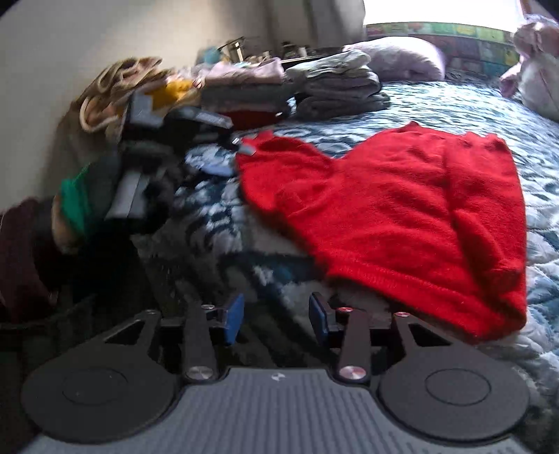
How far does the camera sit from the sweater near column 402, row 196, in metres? 0.238
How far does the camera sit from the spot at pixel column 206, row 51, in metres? 1.598
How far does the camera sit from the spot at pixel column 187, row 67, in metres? 1.346
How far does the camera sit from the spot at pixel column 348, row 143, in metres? 0.397
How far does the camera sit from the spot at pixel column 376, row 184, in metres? 0.266
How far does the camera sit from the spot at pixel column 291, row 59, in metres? 1.555
